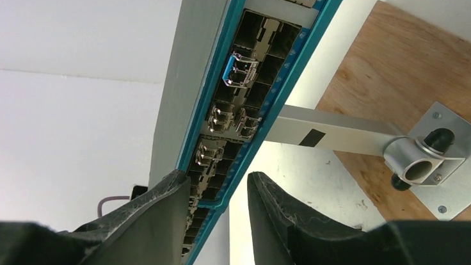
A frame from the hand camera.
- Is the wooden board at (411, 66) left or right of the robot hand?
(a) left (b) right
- b
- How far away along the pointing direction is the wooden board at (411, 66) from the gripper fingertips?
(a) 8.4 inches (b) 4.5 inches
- a
